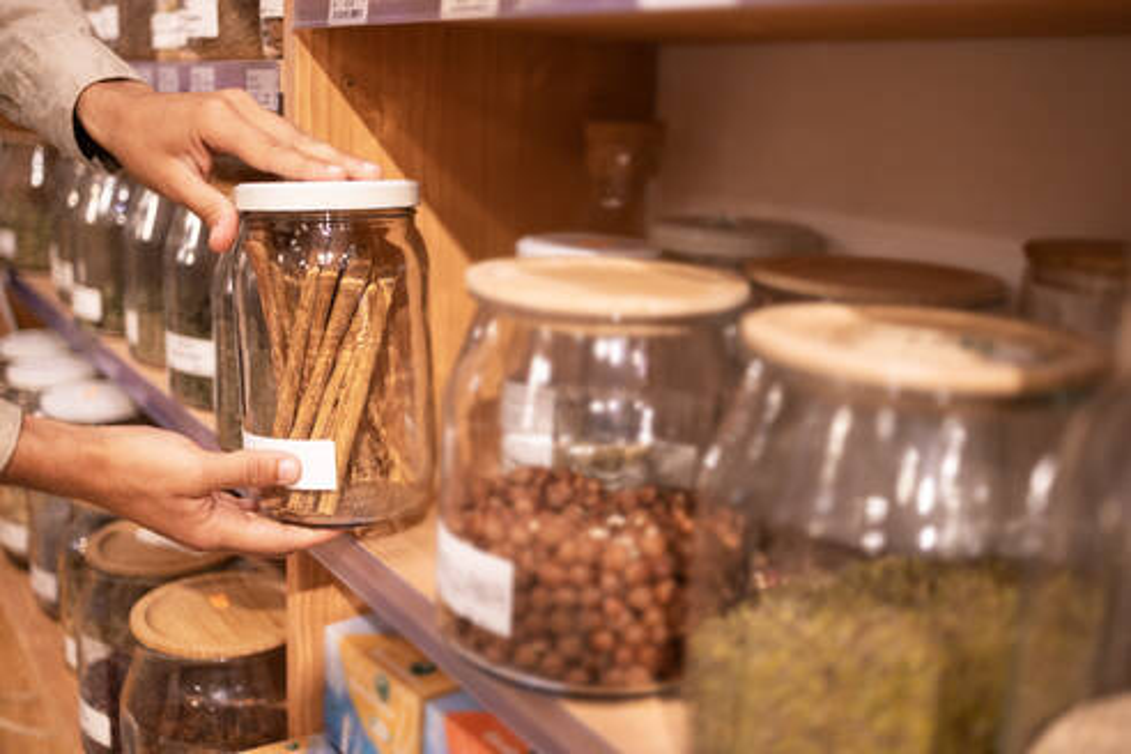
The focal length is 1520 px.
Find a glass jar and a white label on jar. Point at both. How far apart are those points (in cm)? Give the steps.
Glass jar: at (580, 465), depth ≈ 84.3 cm
White label on jar: at (474, 582), depth ≈ 80.7 cm
Gap in the image plane ≈ 8.2 cm
Depth gap = 84.3 − 80.7 = 3.6 cm
Total distance = √(gap in the image plane² + depth gap²) = √(8.2² + 3.6²) = 9.0 cm
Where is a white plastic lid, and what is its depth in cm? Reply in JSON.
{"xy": [325, 196], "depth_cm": 93.5}
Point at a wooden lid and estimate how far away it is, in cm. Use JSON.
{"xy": [922, 350], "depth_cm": 68.6}
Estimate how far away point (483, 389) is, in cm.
86.2
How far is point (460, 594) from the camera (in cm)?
82.1
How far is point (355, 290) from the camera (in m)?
0.998
